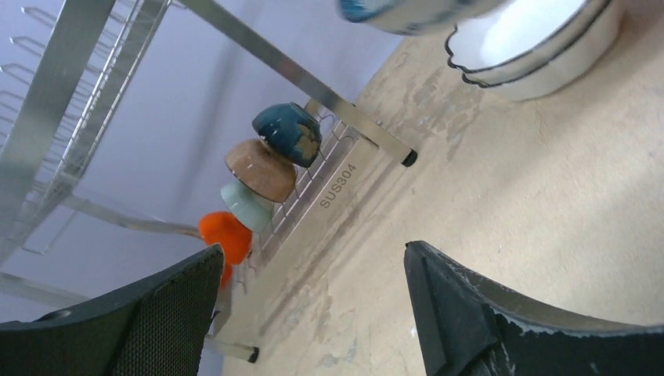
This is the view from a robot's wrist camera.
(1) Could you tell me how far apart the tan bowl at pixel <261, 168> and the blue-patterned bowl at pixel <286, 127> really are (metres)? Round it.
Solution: 0.08 m.
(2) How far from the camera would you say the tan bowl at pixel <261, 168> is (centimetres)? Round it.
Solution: 53 cm.
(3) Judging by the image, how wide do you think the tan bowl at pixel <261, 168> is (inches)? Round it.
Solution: 3 in.
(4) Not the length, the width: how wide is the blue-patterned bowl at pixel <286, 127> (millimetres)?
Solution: 109 mm.
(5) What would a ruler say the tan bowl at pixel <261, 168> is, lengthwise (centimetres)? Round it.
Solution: 12 cm.
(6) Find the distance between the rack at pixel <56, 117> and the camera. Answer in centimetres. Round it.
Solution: 31 cm.
